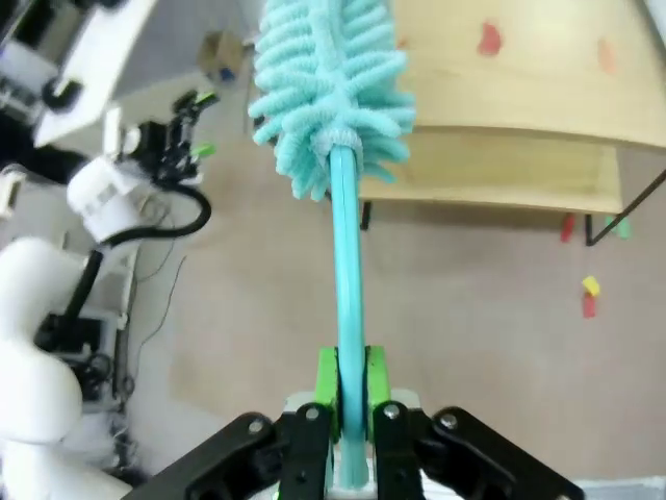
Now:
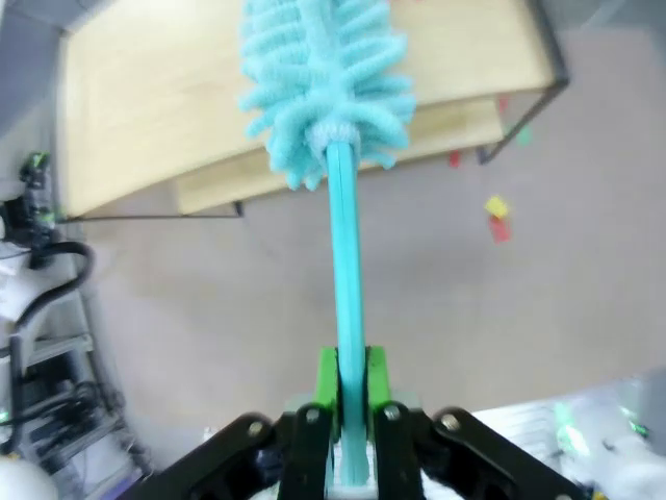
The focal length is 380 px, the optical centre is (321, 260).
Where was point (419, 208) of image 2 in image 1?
[527, 268]
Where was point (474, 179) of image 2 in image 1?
[579, 257]
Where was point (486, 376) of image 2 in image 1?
[538, 444]
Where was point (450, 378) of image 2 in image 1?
[504, 437]
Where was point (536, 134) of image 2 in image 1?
[637, 233]
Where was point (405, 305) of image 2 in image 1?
[487, 354]
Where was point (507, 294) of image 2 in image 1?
[580, 369]
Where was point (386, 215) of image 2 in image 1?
[496, 265]
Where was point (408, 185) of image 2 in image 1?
[522, 245]
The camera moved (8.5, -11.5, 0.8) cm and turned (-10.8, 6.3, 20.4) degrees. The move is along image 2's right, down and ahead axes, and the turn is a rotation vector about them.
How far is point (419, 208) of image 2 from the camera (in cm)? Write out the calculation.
In image 1: (527, 268)
Lens distortion: too large to triangulate
Estimated depth ≈ 54.5 cm
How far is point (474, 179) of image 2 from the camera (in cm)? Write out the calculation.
In image 1: (579, 257)
Lens distortion: too large to triangulate
Estimated depth ≈ 51.5 cm
